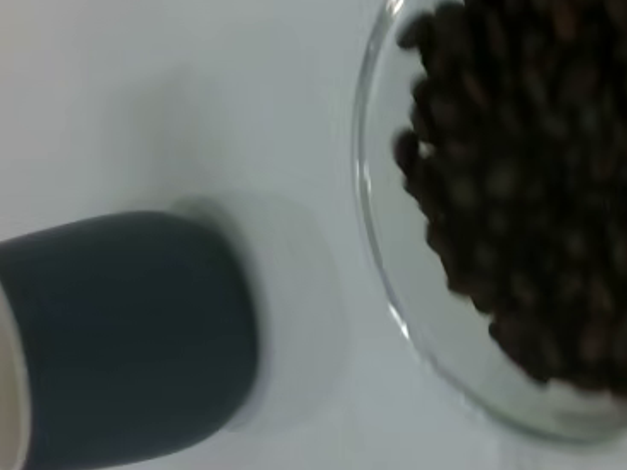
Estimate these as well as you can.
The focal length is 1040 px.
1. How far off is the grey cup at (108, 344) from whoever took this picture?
344 mm.
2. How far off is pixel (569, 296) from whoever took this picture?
176 mm.
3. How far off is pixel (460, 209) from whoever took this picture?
191 mm.
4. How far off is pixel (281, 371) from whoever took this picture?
378 mm.
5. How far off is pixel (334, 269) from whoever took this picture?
343 mm.
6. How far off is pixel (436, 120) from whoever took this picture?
192 mm.
